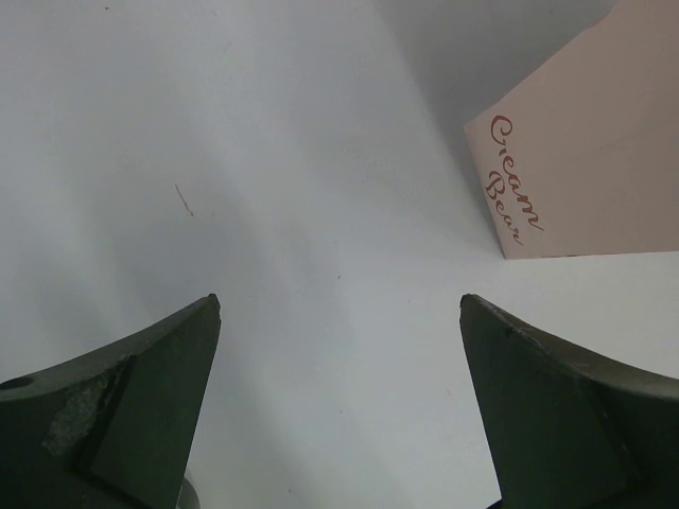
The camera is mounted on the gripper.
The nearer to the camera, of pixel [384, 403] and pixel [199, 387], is pixel [199, 387].
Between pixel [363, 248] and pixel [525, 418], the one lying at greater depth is pixel [363, 248].
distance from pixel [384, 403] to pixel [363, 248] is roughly 12 centimeters
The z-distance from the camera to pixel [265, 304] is 30 centimeters.
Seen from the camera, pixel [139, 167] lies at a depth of 29 centimeters.
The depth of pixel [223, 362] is 30 centimeters.
